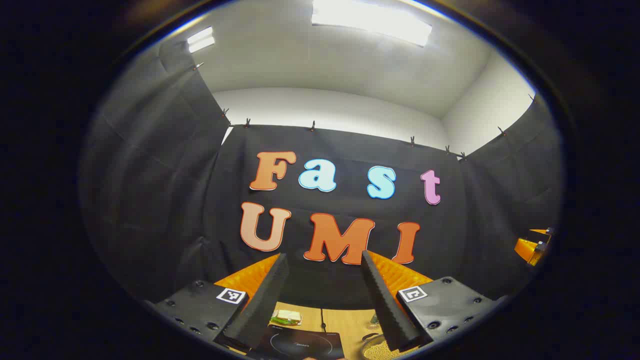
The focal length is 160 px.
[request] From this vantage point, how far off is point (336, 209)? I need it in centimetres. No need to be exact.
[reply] 83 cm.
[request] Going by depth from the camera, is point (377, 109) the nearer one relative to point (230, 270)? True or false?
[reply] False.
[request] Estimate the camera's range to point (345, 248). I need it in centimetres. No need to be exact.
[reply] 75 cm.
